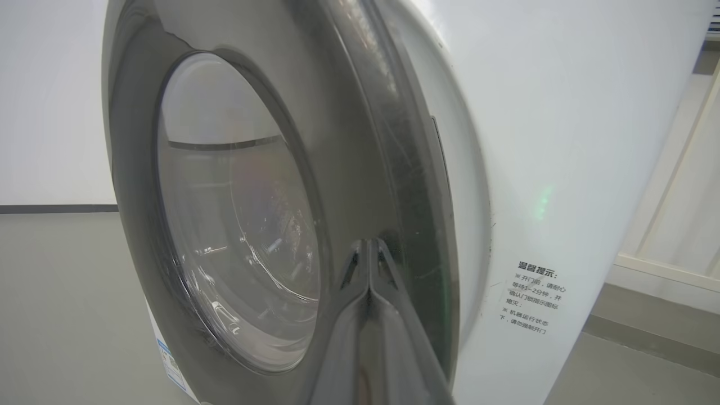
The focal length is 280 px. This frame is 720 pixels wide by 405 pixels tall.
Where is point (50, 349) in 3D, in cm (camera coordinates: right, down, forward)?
(-81.4, 33.3, 68.9)

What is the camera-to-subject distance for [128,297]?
2.984 feet

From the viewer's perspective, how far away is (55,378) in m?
0.61

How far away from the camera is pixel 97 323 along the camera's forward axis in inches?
31.10

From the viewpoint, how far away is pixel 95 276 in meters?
0.99

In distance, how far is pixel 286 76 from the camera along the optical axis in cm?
11.8

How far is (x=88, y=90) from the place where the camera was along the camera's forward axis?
111.1 centimetres

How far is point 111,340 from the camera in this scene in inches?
28.99

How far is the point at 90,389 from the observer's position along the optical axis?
596 millimetres

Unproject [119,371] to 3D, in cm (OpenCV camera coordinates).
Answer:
(-57.8, 35.7, 64.7)

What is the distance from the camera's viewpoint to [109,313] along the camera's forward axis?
0.84m
